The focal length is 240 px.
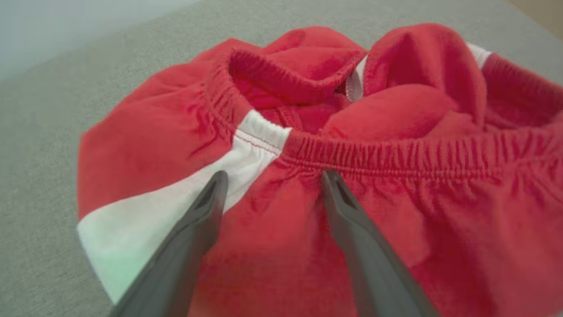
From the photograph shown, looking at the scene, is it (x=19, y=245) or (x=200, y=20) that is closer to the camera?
(x=19, y=245)

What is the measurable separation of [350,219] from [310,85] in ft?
0.282

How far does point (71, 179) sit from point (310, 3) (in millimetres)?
306

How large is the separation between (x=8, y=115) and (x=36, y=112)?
0.026 m

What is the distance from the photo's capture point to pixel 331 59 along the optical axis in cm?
15.6

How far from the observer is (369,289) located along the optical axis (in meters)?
0.063

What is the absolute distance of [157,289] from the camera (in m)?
0.058

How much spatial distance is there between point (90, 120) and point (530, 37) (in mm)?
556

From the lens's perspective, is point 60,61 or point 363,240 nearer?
point 363,240

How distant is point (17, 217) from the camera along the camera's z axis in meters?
0.147

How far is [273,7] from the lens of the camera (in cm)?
28.3

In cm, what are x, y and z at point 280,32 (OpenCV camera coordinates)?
(-0.1, -13.5, 26.0)

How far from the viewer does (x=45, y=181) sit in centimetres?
16.0

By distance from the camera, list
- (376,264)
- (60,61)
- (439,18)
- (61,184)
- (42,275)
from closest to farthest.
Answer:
(376,264) → (42,275) → (61,184) → (60,61) → (439,18)

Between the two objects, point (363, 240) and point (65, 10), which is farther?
point (65, 10)

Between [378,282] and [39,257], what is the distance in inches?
7.97

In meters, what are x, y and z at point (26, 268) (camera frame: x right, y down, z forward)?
(-0.166, 0.071, 0.135)

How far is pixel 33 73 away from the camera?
0.213 m

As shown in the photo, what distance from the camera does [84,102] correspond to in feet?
0.645

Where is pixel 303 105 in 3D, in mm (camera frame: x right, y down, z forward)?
(14, -33, 150)

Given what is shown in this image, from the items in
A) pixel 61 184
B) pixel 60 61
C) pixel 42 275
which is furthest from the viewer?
pixel 60 61

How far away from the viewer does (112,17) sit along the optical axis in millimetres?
356

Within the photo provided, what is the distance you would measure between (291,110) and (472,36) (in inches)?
12.23
